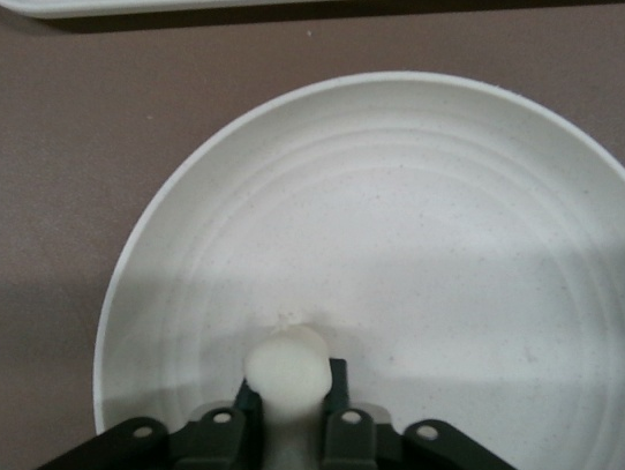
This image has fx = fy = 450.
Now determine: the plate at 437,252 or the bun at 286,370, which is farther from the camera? The plate.
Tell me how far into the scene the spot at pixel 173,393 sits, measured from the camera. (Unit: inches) 6.3 inches.
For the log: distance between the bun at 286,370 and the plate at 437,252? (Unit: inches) 2.7 inches.
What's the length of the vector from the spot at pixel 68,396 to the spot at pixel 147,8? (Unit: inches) 5.8 inches.
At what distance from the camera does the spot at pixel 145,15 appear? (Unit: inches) 6.7 inches.
